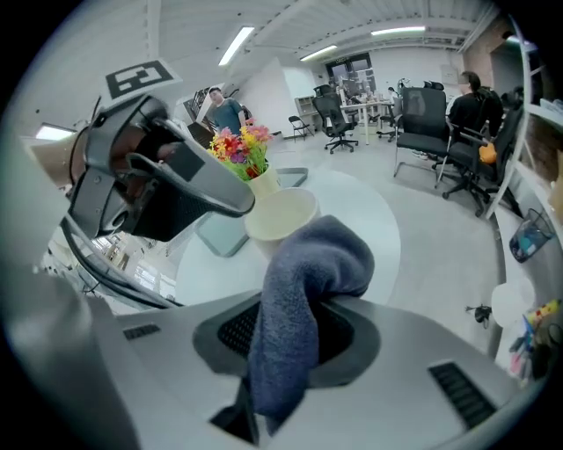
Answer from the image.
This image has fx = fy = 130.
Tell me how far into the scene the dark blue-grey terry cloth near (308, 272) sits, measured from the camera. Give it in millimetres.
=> 79mm
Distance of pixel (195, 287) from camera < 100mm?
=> no
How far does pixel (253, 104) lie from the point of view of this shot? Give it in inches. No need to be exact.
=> 136in
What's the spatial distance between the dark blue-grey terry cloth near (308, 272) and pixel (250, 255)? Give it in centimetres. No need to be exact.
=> 17cm
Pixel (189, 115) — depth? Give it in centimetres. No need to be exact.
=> 339cm
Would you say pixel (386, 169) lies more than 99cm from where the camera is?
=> yes
